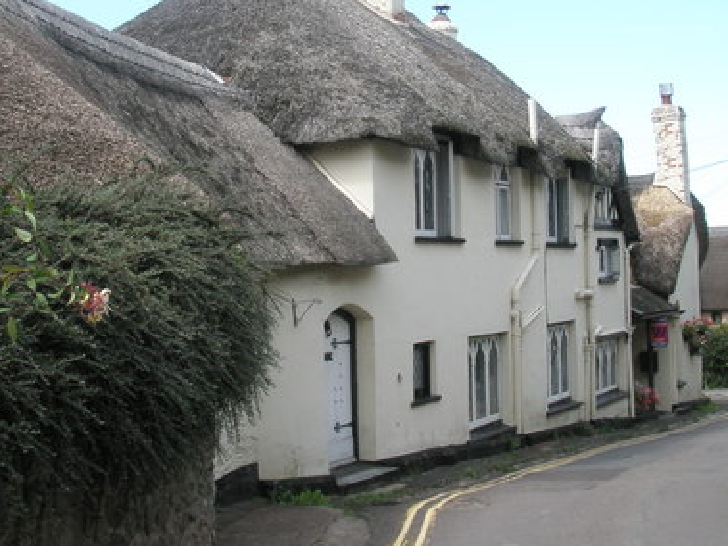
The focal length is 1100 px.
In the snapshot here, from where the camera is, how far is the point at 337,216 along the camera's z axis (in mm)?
15255

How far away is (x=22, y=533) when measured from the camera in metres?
5.42

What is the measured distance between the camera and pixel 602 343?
26.6m

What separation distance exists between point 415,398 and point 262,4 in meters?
7.35

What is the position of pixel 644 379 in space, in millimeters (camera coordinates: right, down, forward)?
(8104, 3077, 31617)

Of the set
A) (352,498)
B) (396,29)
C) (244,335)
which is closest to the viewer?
(244,335)

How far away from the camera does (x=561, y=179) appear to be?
23.9 m

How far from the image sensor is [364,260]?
1514 centimetres

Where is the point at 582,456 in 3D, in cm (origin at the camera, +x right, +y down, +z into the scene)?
(398, 333, 1997)

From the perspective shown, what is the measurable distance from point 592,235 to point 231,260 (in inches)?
730

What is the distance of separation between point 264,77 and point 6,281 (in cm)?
1297

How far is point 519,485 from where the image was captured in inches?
633

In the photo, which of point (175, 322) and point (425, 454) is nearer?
point (175, 322)

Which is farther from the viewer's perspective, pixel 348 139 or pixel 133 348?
pixel 348 139

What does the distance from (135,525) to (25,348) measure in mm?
2093

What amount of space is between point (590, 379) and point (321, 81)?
11290 millimetres

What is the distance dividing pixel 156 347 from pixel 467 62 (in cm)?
1973

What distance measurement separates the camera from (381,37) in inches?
784

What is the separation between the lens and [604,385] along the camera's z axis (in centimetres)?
2702

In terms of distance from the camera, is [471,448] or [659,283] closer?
[471,448]

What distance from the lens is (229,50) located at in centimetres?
1818

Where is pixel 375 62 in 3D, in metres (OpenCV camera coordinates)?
(0.19, -3.45, 17.90)

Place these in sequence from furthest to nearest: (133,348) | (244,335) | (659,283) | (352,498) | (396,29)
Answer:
(659,283) > (396,29) > (352,498) > (244,335) > (133,348)
